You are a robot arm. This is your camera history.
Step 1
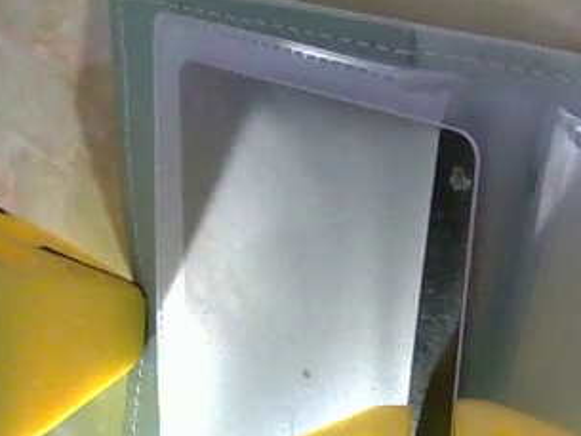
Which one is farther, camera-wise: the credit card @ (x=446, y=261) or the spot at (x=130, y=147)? The spot at (x=130, y=147)
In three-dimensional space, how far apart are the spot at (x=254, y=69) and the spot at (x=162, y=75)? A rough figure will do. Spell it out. One inch
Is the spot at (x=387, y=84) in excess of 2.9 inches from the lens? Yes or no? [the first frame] Yes
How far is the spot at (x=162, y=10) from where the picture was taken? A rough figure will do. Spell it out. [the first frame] Five inches
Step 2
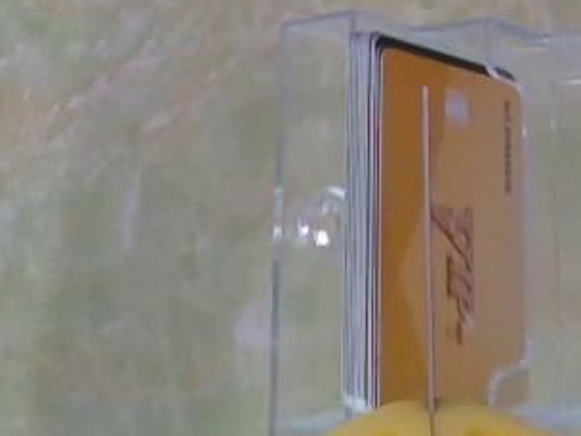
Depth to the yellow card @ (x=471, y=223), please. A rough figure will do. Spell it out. Seven inches
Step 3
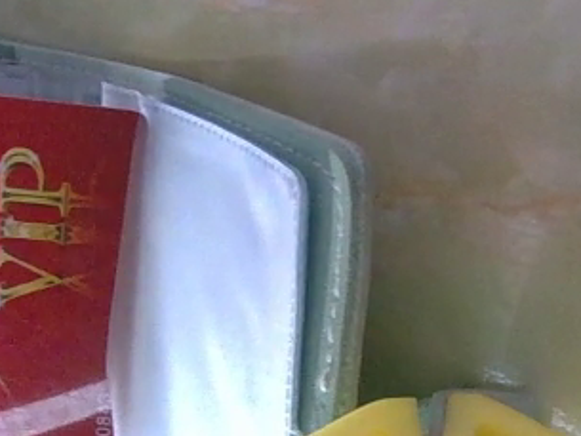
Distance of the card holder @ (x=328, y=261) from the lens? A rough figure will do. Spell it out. Four inches
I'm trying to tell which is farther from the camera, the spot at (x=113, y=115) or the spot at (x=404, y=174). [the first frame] The spot at (x=113, y=115)
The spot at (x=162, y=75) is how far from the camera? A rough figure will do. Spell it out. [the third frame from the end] Five inches
